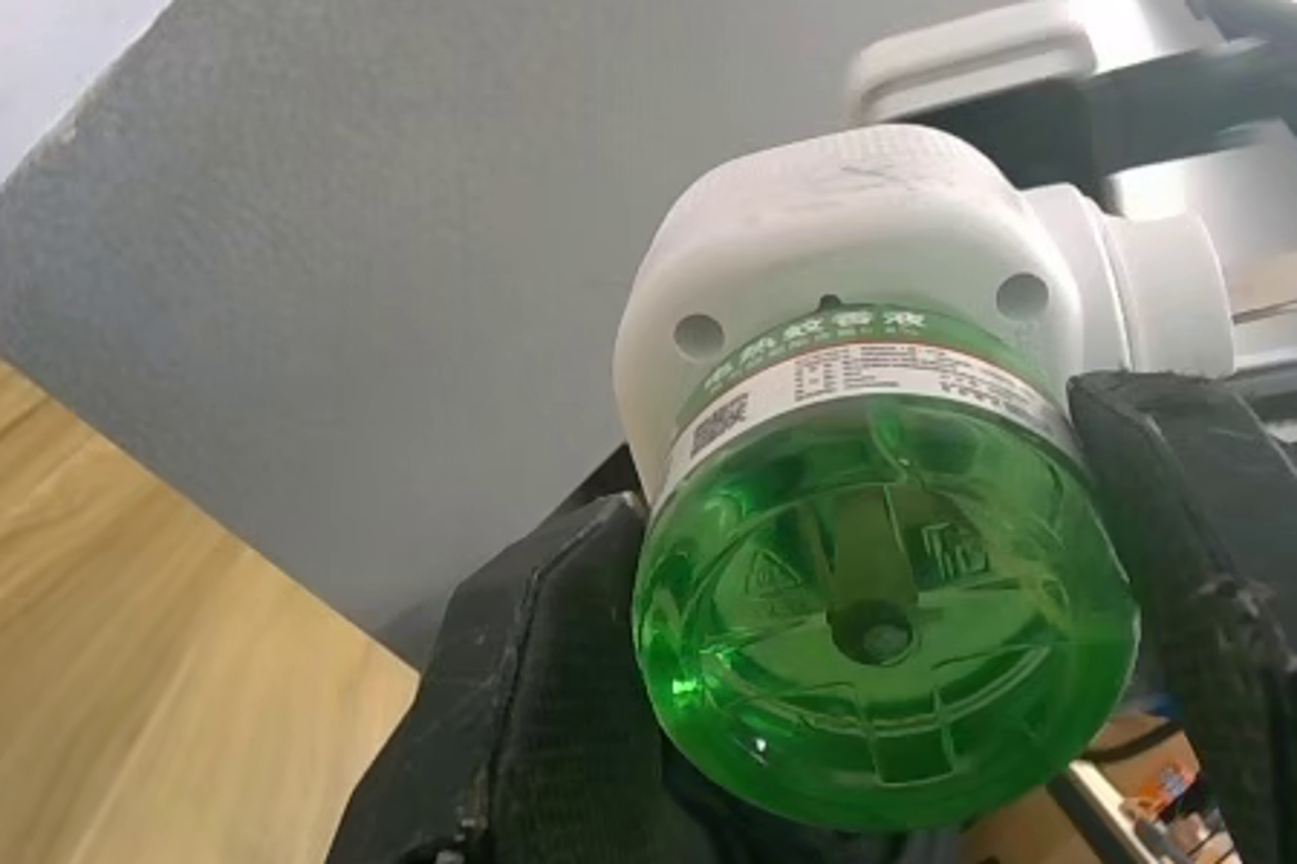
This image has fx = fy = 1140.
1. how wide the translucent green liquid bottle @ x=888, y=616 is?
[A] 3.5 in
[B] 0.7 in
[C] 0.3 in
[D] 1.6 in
D
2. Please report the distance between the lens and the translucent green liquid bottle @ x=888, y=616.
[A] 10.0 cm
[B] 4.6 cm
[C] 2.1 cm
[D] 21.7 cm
A
